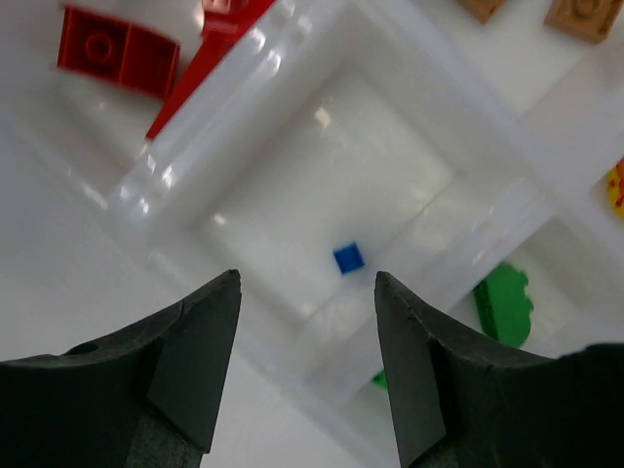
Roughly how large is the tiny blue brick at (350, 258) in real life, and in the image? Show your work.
Real size ~ 1.5 cm
Edges: (337, 264), (360, 254)
Size in pixels = sqrt((360 - 337)**2 + (264 - 254)**2) = 25 px
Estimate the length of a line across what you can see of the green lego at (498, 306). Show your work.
Real size ~ 3.2 cm
Edges: (478, 310), (531, 301)
Size in pixels = sqrt((531 - 478)**2 + (310 - 301)**2) = 54 px
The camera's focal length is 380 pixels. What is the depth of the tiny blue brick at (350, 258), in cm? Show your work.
Distance from the camera = focal length * real size / size in pixels = 380 * 1.5 / 25 = 22.8 cm
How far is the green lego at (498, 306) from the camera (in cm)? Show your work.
Distance from the camera = focal length * real size / size in pixels = 380 * 3.2 / 54 = 22.5 cm
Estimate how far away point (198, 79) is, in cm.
18.8
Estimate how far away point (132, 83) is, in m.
0.193
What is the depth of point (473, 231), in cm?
16.3
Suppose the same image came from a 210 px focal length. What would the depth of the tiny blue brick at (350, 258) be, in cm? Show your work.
Distance from the camera = focal length * real size / size in pixels = 210 * 1.5 / 25 = 12.6 cm
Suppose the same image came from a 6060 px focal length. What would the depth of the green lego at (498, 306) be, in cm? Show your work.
Distance from the camera = focal length * real size / size in pixels = 6060 * 3.2 / 54 = 359.1 cm
